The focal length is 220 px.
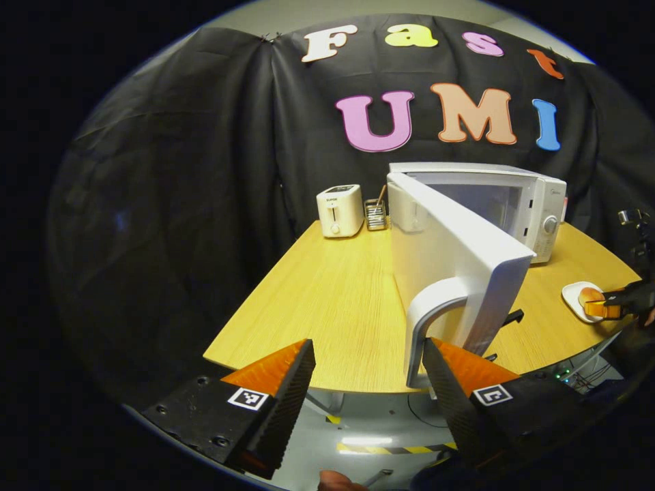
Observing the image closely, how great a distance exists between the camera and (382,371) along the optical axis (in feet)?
0.789

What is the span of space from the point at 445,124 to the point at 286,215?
79.4 centimetres

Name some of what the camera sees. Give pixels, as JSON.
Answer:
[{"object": "microwave oven", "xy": [475, 204]}]

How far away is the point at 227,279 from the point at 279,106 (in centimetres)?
80.7

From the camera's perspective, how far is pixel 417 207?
19.6 cm

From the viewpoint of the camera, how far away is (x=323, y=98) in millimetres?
713

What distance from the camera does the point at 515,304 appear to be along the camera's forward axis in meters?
0.272

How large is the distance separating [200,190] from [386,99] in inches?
29.38

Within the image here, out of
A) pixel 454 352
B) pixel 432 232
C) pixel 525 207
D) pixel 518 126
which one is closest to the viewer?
pixel 454 352

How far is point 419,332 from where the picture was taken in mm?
116

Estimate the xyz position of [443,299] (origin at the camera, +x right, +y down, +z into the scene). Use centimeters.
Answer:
(6.6, 3.6, 11.1)

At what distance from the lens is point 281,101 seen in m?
0.741

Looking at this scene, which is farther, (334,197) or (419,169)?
(334,197)

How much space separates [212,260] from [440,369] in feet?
2.143

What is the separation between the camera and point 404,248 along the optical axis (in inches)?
11.40

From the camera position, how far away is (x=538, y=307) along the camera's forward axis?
24.0 cm

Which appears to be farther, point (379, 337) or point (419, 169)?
point (419, 169)

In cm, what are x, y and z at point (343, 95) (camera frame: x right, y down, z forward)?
(2.9, -69.1, 68.5)
